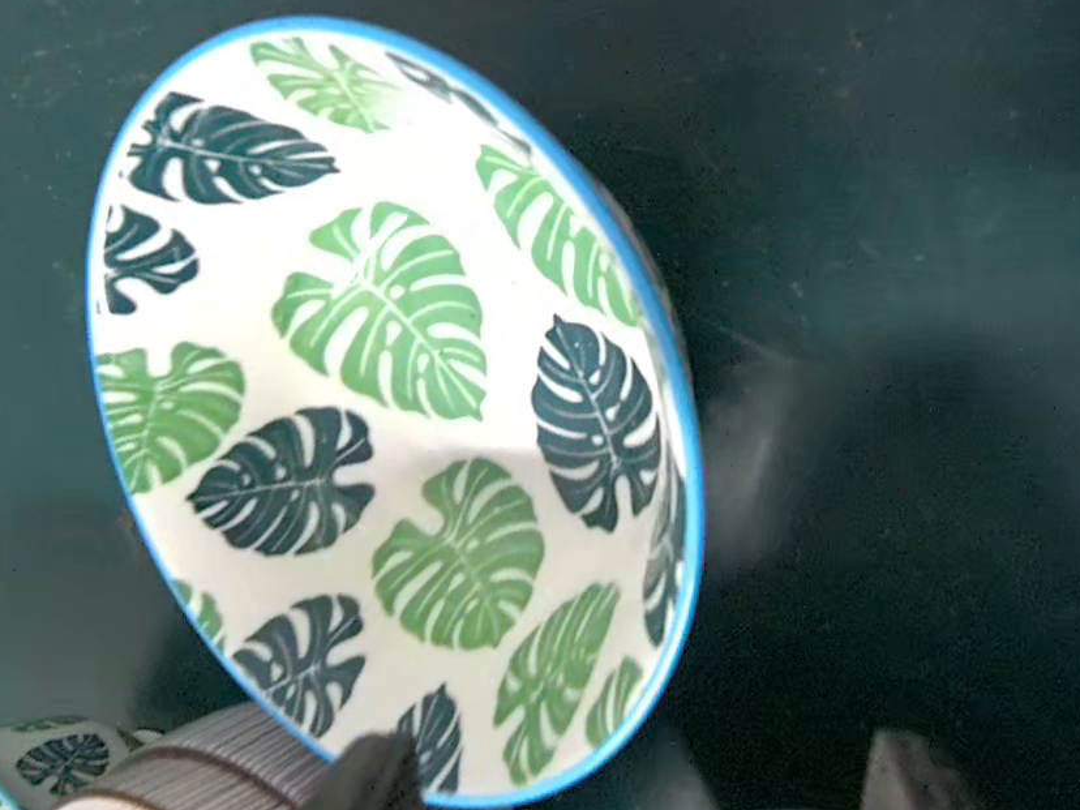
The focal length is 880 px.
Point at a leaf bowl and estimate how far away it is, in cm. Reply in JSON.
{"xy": [390, 372], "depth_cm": 18.8}
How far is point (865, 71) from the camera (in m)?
0.147
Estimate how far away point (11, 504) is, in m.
0.297
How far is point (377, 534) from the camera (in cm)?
18.3
